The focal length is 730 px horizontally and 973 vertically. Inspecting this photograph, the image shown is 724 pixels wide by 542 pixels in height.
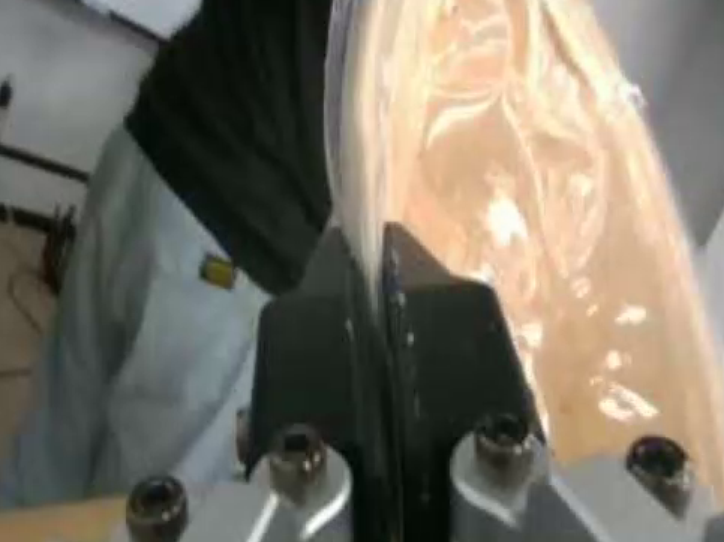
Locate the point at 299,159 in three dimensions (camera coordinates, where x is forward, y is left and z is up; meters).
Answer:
(0.961, 0.085, 0.111)

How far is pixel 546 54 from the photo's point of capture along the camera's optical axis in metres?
0.21

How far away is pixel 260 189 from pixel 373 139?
32.69 inches

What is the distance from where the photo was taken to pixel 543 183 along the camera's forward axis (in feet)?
0.69

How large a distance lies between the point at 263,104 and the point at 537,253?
77.4 cm

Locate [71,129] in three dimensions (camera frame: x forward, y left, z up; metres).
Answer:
(2.853, 1.181, 0.429)

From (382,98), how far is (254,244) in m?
0.84

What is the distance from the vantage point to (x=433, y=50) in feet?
0.62

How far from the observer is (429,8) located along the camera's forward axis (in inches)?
7.19

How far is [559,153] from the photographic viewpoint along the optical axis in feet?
0.69

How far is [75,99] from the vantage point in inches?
110.83

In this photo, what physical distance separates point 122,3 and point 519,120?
8.696ft

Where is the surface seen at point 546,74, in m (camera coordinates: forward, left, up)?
(0.209, -0.052, 0.042)

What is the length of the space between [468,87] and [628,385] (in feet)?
0.25

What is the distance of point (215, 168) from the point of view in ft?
3.15

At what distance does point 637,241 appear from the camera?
216 millimetres

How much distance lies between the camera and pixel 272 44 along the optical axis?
3.056 feet
